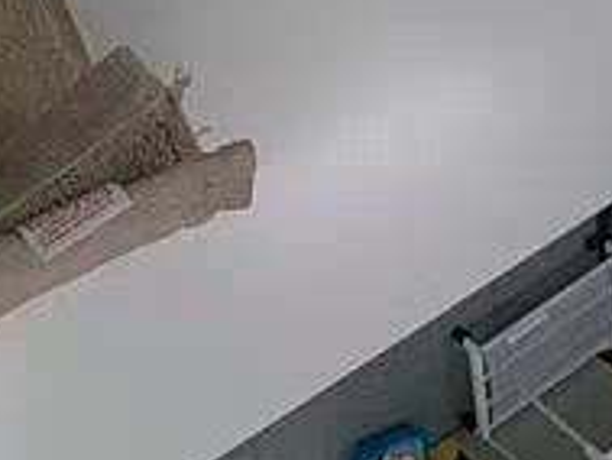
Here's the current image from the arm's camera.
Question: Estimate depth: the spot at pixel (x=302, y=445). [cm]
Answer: 189.8 cm

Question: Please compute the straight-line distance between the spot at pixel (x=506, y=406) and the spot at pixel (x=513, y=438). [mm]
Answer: 102 mm

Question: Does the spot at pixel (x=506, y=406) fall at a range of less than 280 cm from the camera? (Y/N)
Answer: Y

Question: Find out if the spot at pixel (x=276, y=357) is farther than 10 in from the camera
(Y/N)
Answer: Y

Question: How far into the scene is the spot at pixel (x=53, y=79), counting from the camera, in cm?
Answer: 29.6 cm

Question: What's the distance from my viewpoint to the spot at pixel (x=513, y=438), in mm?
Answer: 2203 mm

